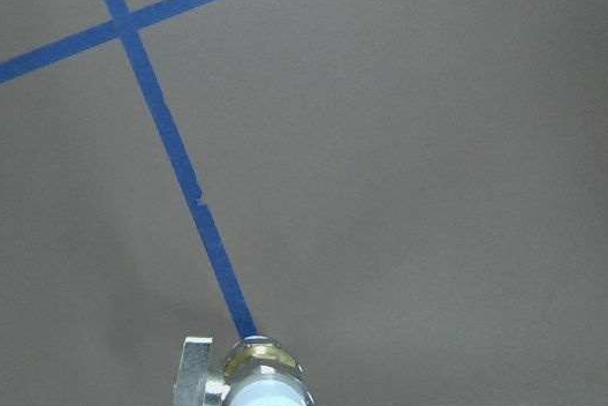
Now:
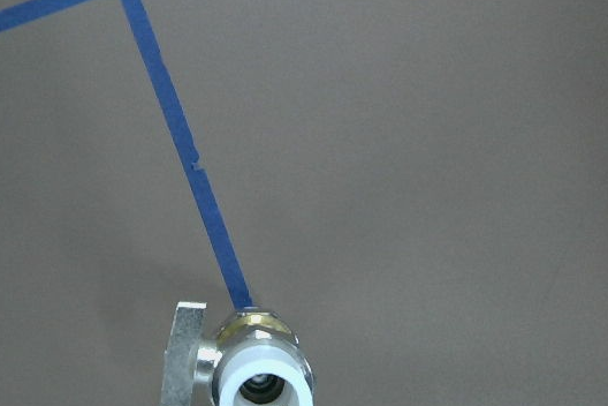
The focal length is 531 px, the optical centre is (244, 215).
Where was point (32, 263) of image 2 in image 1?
[45, 299]
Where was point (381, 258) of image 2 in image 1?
[379, 285]
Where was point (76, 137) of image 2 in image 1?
[84, 178]
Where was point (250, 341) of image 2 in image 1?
[255, 376]
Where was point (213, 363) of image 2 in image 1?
[221, 396]
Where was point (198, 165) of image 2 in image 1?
[201, 201]
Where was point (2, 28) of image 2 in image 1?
[12, 76]
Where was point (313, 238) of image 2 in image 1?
[314, 267]
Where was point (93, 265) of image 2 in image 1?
[103, 300]
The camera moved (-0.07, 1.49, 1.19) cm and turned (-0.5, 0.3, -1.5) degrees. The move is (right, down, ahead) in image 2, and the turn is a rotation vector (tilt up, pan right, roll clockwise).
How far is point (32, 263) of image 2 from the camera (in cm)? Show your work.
Match in image 1: (45, 299)
Lens distortion: small
Without the rotation = (45, 299) rotated by (0.5, -0.3, 1.5) degrees = (40, 289)
Parallax in y = 289 - 263 = 26 px
Pixels from centre = 289 - 215 = 74 px
Depth = (focal length * move down - pixels from centre * move ahead) / parallax = (531 * 1.49 - 74 * 1.19) / 26 = (791.19 - 88.06) / 26 = 703.13 / 26 = 27.0 cm
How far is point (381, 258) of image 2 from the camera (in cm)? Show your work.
Match in image 1: (379, 285)
Lens distortion: small
Without the rotation = (379, 285) rotated by (0.5, -0.3, 1.5) degrees = (374, 284)
Parallax in y = 284 - 258 = 26 px
Pixels from centre = 284 - 215 = 69 px
Depth = (focal length * move down - pixels from centre * move ahead) / parallax = (531 * 1.49 - 69 * 1.19) / 26 = (791.19 - 82.11) / 26 = 709.08 / 26 = 27.3 cm
